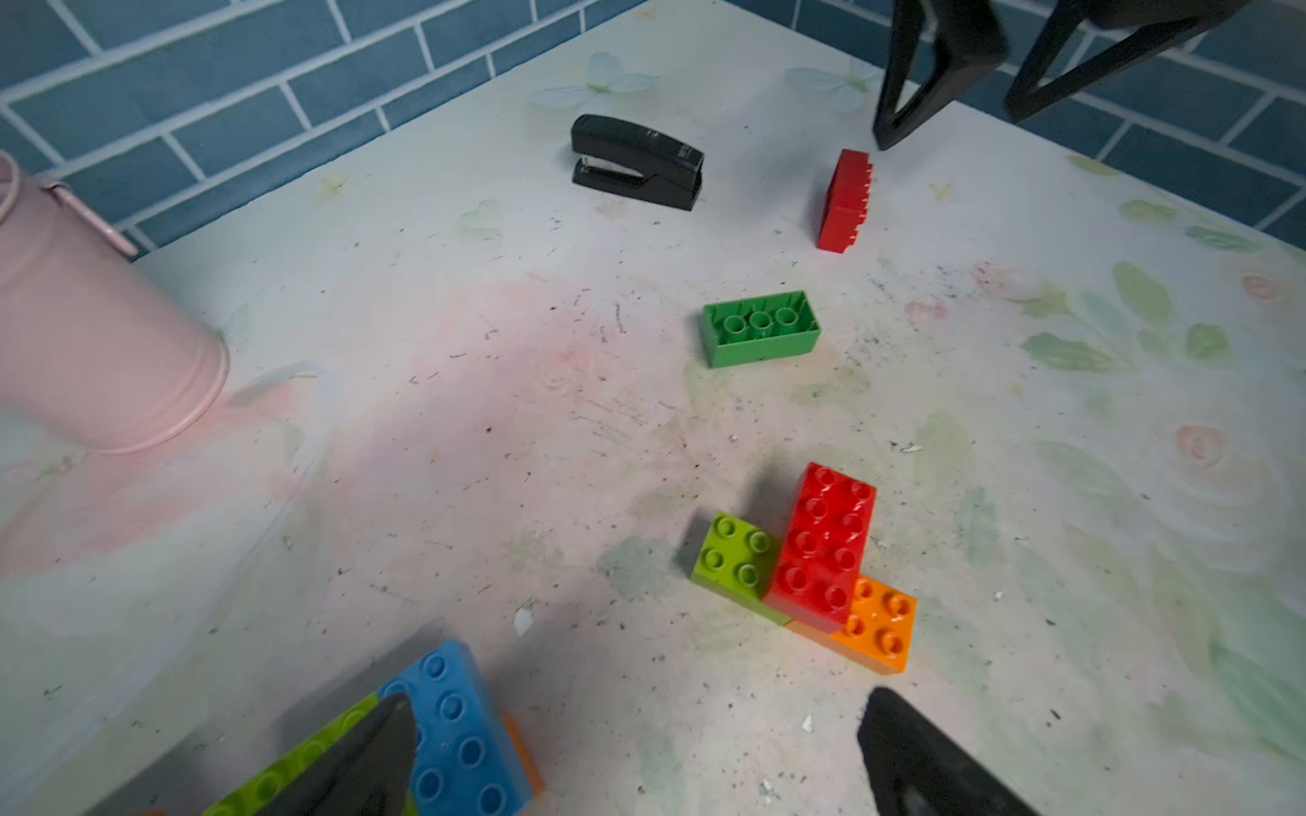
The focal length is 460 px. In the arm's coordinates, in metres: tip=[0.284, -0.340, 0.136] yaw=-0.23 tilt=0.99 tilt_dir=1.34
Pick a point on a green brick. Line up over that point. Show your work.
Green brick: pixel (741, 553)
Where the gripper would land: (639, 706)
Offset right in the picture ≈ 0.047 m
Offset up in the picture ≈ 0.057 m
Picture right, in the arm's axes = (cos(yaw), sin(yaw)) = (cos(-0.23), sin(-0.23)) = (0.974, -0.228)
Picture up, in the arm's axes = (-sin(yaw), cos(yaw)) = (0.228, 0.974)
Move = offset right × picture right + offset up × picture up = 0.047 × (0.974, -0.228) + 0.057 × (0.228, 0.974) = (0.059, 0.045) m
Goal = tip + move = (0.284, -0.340) + (0.059, 0.045) = (0.343, -0.295) m
Length of the move = √(0.059² + 0.045²) = 0.074 m
Lined up already (within 0.02 m)? 0.074 ≥ 0.02, so no
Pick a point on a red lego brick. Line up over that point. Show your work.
Red lego brick: pixel (823, 548)
Where the gripper would land: (639, 706)
Offset right in the picture ≈ 0.079 m
Offset up in the picture ≈ 0.054 m
Picture right, in the arm's axes = (cos(yaw), sin(yaw)) = (cos(-0.23), sin(-0.23)) = (0.974, -0.228)
Picture up, in the arm's axes = (-sin(yaw), cos(yaw)) = (0.228, 0.974)
Move = offset right × picture right + offset up × picture up = 0.079 × (0.974, -0.228) + 0.054 × (0.228, 0.974) = (0.089, 0.035) m
Goal = tip + move = (0.284, -0.340) + (0.089, 0.035) = (0.373, -0.305) m
Length of the move = √(0.089² + 0.035²) = 0.096 m
Lined up already (within 0.02 m)? 0.096 ≥ 0.02, so no
